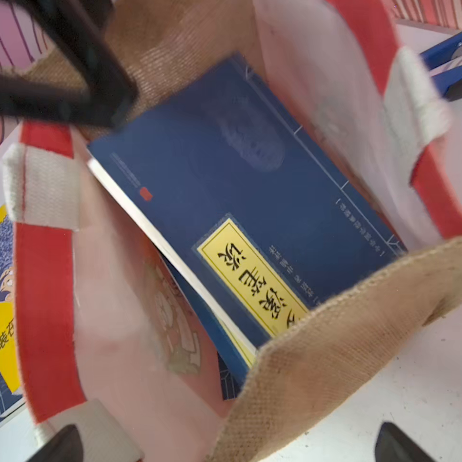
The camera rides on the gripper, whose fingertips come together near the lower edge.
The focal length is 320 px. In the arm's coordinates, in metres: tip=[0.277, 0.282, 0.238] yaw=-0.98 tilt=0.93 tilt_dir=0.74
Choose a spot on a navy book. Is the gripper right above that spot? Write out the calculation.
Navy book: at (238, 197)
Spot straight below the gripper: (278, 430)
Error right in the picture ≈ -0.009 m
Error up in the picture ≈ 0.129 m
Picture right, in the arm's axes = (cos(yaw), sin(yaw)) = (cos(-0.98), sin(-0.98)) = (0.557, -0.830)
Picture up, in the arm's axes = (-sin(yaw), cos(yaw)) = (0.830, 0.557)
Move = error right × picture right + error up × picture up = -0.009 × (0.557, -0.830) + 0.129 × (0.830, 0.557) = (0.102, 0.079) m
Target = tip + move = (0.277, 0.282) + (0.102, 0.079) = (0.379, 0.361) m
Length of the move = √(0.102² + 0.079²) = 0.129 m
Lined up (within 0.02 m)? 0.129 ≥ 0.02, so no
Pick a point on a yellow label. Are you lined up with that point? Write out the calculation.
Yellow label: at (241, 266)
Spot straight below the gripper: (278, 430)
Error right in the picture ≈ -0.008 m
Error up in the picture ≈ 0.086 m
Picture right, in the arm's axes = (cos(yaw), sin(yaw)) = (cos(-0.98), sin(-0.98)) = (0.557, -0.830)
Picture up, in the arm's axes = (-sin(yaw), cos(yaw)) = (0.830, 0.557)
Move = error right × picture right + error up × picture up = -0.008 × (0.557, -0.830) + 0.086 × (0.830, 0.557) = (0.067, 0.055) m
Target = tip + move = (0.277, 0.282) + (0.067, 0.055) = (0.344, 0.337) m
Length of the move = √(0.067² + 0.055²) = 0.087 m
Lined up (within 0.02 m)? 0.087 ≥ 0.02, so no
